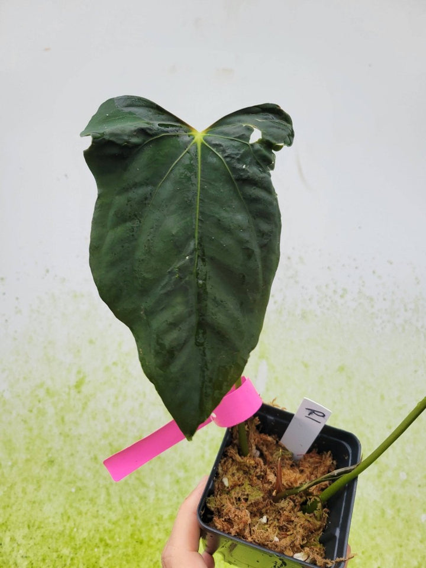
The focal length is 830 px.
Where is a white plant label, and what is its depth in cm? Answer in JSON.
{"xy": [305, 427], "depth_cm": 64.9}
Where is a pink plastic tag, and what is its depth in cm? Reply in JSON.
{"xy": [172, 433], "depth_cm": 62.4}
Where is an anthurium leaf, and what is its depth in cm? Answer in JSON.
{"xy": [186, 241], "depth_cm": 52.1}
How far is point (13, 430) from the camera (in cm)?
80.1
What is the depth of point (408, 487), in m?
0.777
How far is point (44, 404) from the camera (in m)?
0.812
